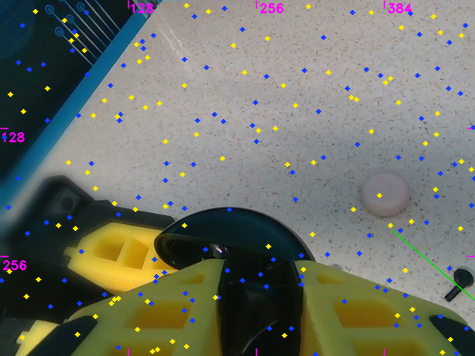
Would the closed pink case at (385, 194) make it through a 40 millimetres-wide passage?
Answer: no
